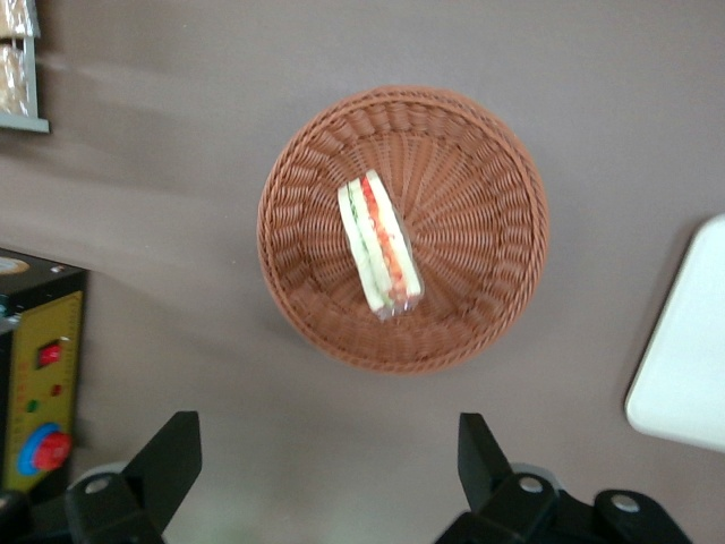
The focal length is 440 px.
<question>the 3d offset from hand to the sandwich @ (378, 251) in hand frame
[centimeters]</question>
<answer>2.6 cm to the right, 3.7 cm up and 24.5 cm forward to get there.</answer>
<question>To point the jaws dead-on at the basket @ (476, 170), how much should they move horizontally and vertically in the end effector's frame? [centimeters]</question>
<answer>Aligning the claw with the basket @ (476, 170) in the gripper's frame takes 13.2 cm to the right and 11.4 cm up.</answer>
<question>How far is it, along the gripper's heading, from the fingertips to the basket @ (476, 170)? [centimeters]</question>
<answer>Still 32.5 cm.</answer>
